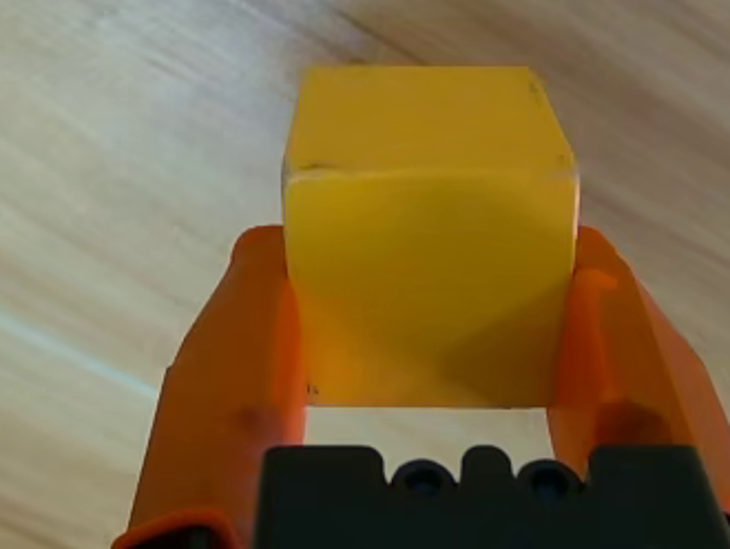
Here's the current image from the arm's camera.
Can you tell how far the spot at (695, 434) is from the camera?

9.8cm

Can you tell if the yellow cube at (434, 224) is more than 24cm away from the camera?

No

